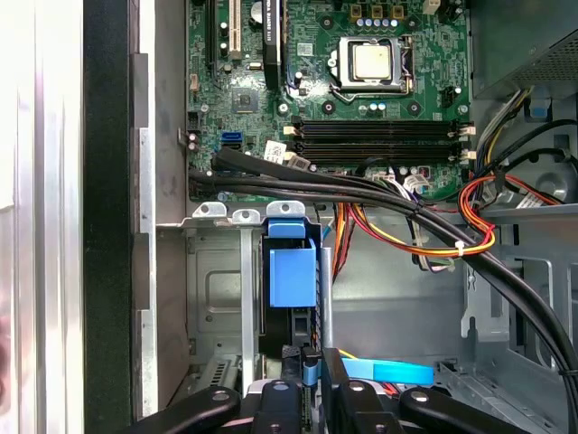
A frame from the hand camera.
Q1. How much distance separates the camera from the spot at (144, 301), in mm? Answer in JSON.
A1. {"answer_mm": 148}

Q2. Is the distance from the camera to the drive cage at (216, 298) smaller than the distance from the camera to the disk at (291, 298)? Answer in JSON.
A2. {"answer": false}

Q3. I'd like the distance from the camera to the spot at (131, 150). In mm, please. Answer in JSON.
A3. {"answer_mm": 144}

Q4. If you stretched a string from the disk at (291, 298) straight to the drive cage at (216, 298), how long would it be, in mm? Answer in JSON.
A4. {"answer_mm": 166}

